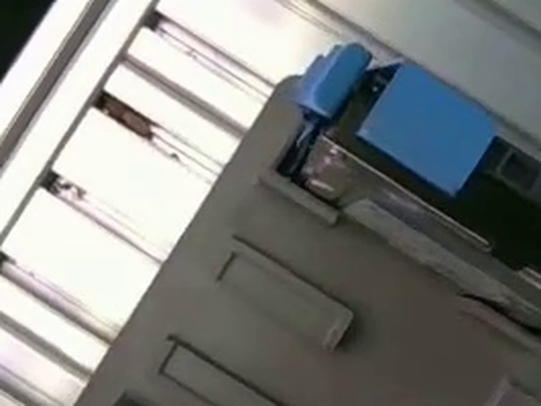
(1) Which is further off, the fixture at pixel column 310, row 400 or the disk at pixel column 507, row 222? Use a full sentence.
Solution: Of the fixture at pixel column 310, row 400 and the disk at pixel column 507, row 222, the more distant from the viewpoint is the fixture.
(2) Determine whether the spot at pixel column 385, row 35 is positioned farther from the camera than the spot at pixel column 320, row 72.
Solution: Yep.
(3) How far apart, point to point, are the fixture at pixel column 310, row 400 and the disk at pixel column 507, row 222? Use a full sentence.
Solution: Taking depth into account, the fixture at pixel column 310, row 400 and the disk at pixel column 507, row 222 are 167 mm apart.
